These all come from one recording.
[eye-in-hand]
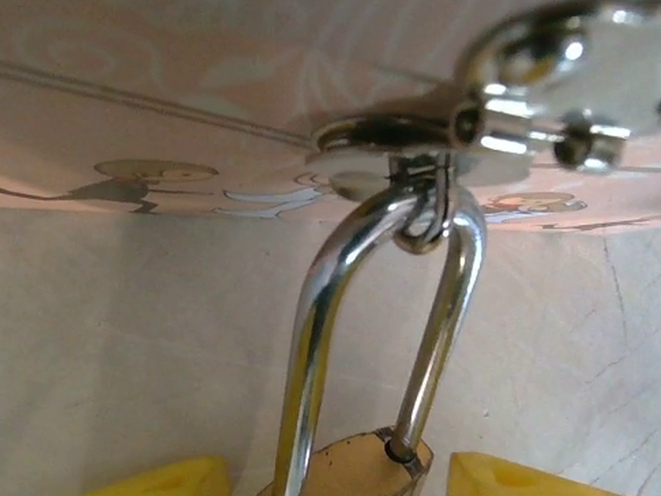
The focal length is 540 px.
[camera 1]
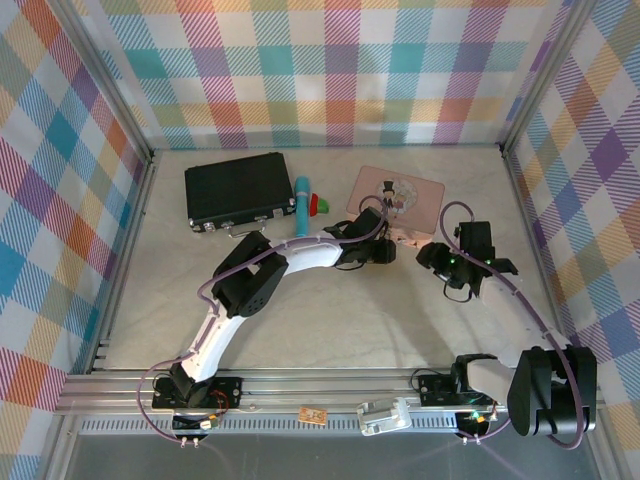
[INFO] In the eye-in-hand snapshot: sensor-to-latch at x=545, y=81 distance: 1.4 inches
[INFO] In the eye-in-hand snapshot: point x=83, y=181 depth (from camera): 2.7 inches
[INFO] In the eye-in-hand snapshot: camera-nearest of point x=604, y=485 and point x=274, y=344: point x=274, y=344
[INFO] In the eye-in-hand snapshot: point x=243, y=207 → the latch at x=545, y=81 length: 2.4 inches
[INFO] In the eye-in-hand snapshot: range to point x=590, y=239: 5.9 inches
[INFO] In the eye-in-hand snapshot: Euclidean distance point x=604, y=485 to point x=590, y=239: 2.7 inches
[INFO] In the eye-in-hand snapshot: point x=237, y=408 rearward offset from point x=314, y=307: 1.6 inches
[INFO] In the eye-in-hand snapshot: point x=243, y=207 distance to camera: 3.5 inches
